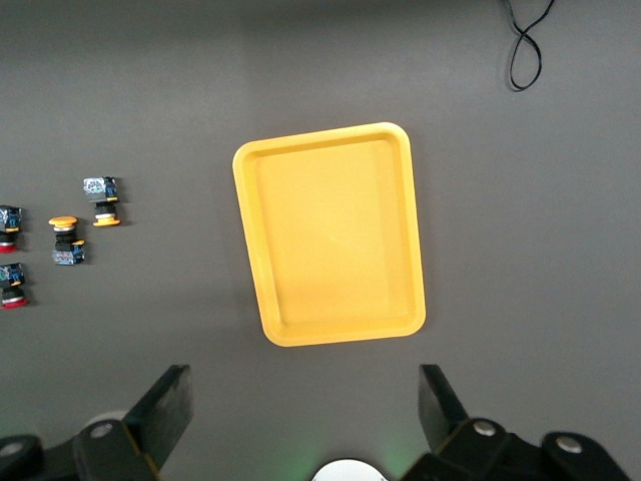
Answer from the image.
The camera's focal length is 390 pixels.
<question>what is distance of the yellow tray @ <332, 232> to the camera
Not visible? Then just say "N/A".</question>
<answer>About 0.621 m</answer>
